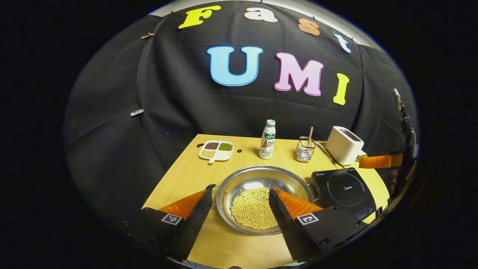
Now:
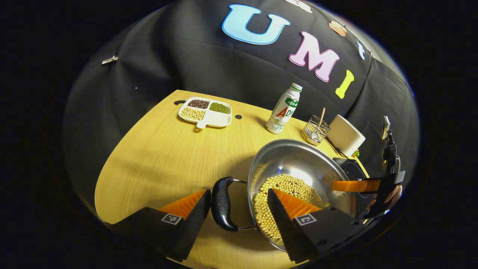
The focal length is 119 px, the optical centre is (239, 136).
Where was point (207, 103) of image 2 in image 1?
[217, 144]
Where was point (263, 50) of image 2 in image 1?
[251, 88]
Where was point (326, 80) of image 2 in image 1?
[318, 93]
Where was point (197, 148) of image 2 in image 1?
[209, 174]
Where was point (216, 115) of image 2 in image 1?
[222, 153]
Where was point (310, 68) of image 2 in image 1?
[297, 89]
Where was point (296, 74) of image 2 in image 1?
[286, 100]
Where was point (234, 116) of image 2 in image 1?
[236, 150]
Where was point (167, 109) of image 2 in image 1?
[192, 151]
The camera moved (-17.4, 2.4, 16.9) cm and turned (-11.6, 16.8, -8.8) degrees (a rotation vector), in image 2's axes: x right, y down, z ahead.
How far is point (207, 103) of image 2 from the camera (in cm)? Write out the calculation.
Match in image 1: (217, 144)
Lens distortion: too large to triangulate
Depth ≈ 38.9 cm
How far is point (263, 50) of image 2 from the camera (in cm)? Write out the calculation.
Match in image 1: (251, 88)
Lens distortion: too large to triangulate
Depth ≈ 43.4 cm
